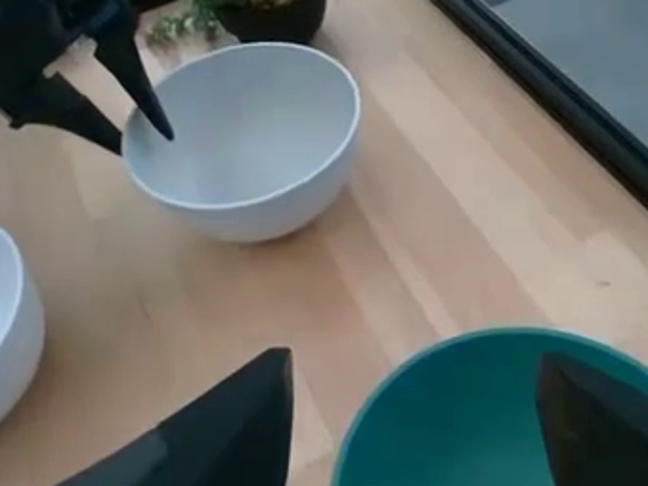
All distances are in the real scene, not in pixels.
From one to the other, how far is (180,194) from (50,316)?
0.117 metres

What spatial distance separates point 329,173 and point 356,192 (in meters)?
0.072

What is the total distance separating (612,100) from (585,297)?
5.204 ft

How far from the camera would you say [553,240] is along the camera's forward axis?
0.382m

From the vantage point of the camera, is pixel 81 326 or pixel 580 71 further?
pixel 580 71

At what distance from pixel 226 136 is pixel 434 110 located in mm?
158

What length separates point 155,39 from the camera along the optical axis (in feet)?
1.948

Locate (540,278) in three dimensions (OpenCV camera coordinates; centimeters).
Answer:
(13.2, 2.1, 36.7)

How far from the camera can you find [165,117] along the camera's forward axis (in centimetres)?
40.4

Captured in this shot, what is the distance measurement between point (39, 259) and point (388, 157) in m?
0.260

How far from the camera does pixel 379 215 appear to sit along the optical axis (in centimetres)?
41.9

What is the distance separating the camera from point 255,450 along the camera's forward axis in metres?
0.077

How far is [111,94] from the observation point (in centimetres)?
55.5

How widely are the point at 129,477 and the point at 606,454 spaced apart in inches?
2.39

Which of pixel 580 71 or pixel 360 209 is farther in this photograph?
pixel 580 71

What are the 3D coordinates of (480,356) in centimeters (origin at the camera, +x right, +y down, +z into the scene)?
(6.8, 4.9, 26.1)

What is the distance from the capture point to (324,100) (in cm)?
41.9

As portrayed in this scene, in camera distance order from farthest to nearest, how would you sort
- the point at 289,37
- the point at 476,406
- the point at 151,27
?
the point at 151,27
the point at 289,37
the point at 476,406

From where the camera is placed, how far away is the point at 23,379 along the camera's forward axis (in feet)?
1.120

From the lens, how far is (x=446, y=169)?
434mm

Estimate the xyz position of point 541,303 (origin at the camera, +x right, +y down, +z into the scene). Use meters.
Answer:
(0.129, 0.036, 0.356)

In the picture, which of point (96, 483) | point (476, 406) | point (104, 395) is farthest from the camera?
point (104, 395)
